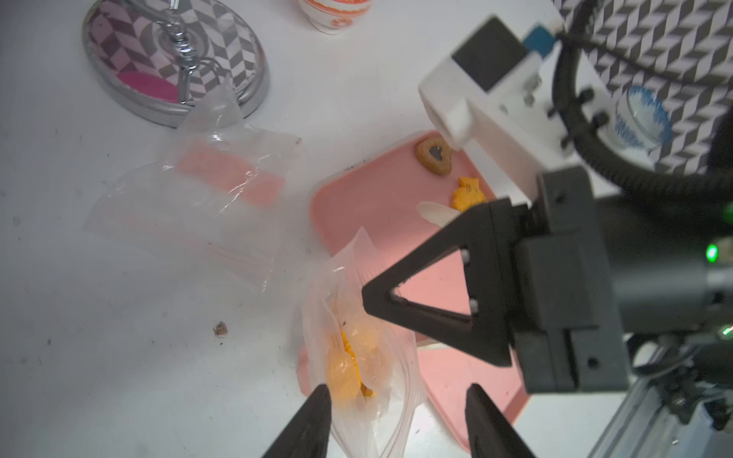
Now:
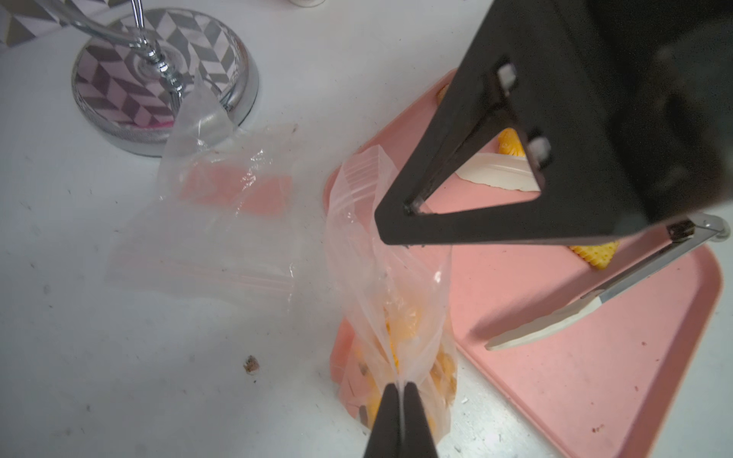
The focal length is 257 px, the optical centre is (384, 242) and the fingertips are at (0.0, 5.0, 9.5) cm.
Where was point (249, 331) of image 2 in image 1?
[223, 299]
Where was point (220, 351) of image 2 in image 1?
[192, 312]
